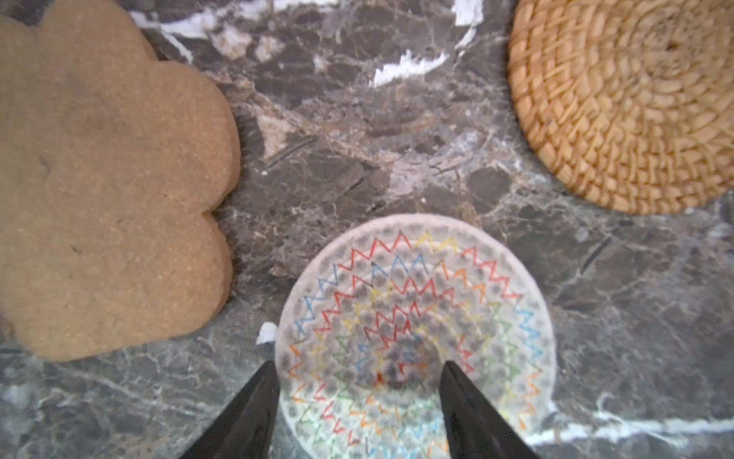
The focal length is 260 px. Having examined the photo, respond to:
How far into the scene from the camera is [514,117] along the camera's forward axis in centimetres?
9.7

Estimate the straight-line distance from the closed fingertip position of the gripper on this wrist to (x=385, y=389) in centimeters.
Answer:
1.2

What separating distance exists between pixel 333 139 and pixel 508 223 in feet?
0.24

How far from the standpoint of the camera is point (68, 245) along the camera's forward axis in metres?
0.10

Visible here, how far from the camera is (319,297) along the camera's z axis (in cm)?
9.0

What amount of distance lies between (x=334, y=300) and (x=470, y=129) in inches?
3.07

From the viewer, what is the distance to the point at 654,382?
4.08 inches

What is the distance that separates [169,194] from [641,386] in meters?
0.20

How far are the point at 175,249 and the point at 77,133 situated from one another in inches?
2.06

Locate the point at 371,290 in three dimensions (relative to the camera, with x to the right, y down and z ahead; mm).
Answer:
(5, 20, 91)

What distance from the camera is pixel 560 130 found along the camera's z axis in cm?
9.2

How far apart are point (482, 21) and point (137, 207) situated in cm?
14.3

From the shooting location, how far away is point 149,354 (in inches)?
4.20

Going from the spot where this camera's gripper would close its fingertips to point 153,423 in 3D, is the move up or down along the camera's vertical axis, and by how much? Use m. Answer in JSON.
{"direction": "down", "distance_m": 0.026}

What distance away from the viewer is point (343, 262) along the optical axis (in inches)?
3.55

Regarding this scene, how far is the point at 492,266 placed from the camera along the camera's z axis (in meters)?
0.09

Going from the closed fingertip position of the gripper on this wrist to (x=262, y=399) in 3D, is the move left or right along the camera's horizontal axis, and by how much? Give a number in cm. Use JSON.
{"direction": "left", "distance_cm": 2.8}

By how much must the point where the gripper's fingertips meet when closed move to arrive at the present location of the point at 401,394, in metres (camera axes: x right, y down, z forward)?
(0.017, 0.007, 0.002)

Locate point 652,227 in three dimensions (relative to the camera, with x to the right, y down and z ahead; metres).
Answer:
(0.114, -0.001, 0.099)

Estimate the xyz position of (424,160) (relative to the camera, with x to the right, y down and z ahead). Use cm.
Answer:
(2.5, -2.4, 9.8)

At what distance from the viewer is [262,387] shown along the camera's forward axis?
0.08m

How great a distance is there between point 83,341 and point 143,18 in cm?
11.8
